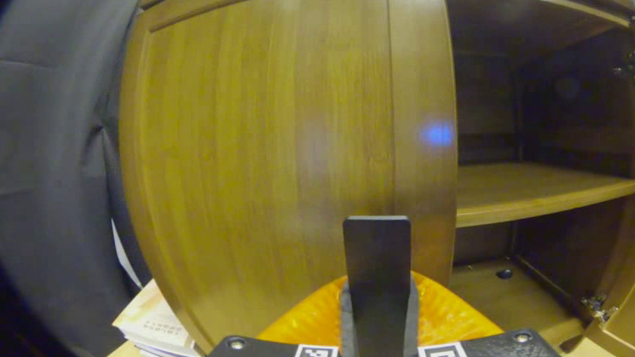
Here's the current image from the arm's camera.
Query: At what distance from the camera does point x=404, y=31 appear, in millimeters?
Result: 90 millimeters or so.
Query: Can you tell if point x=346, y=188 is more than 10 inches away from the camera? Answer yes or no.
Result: no
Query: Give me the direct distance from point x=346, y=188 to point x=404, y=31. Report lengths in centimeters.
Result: Close to 7.8 centimeters.
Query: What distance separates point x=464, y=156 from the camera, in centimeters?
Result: Its depth is about 33.0 centimeters.
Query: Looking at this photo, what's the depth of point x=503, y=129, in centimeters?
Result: It's roughly 31.6 centimeters from the lens.
